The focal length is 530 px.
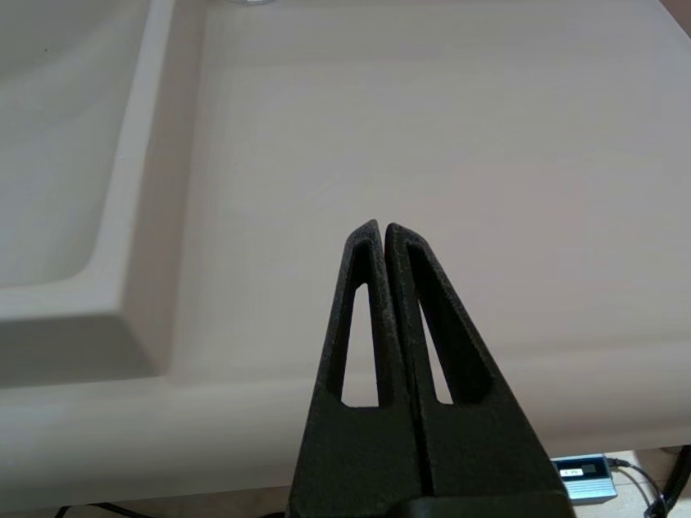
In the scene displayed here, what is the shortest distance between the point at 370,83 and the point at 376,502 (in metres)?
0.33

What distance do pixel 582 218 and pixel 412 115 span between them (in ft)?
0.41

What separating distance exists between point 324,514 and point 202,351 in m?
0.19

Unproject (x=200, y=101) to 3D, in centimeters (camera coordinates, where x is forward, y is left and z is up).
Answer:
(35.2, 9.7, 10.5)

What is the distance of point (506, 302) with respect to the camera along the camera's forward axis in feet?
0.86

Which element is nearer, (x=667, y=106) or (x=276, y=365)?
(x=276, y=365)

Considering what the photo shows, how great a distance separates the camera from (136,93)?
0.882ft

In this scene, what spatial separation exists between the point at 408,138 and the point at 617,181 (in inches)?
5.02

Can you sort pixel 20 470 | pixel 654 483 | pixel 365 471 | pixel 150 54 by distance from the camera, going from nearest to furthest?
pixel 365 471
pixel 20 470
pixel 150 54
pixel 654 483

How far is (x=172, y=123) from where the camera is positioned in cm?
29.3

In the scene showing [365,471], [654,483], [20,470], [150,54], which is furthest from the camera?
[654,483]

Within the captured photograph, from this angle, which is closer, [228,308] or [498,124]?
[228,308]

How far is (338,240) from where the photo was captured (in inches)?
11.19

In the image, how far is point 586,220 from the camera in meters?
0.29

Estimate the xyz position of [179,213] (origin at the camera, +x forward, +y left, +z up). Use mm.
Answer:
(284, 89, 24)

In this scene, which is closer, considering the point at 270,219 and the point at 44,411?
the point at 44,411

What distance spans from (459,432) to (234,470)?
0.19 m

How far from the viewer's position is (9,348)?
207mm

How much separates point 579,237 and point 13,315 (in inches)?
10.59

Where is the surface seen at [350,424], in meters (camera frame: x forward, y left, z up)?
(0.076, -0.001, -0.024)

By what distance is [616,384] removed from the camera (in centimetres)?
23.4

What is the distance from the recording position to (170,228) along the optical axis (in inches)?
10.47

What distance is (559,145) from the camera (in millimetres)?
328
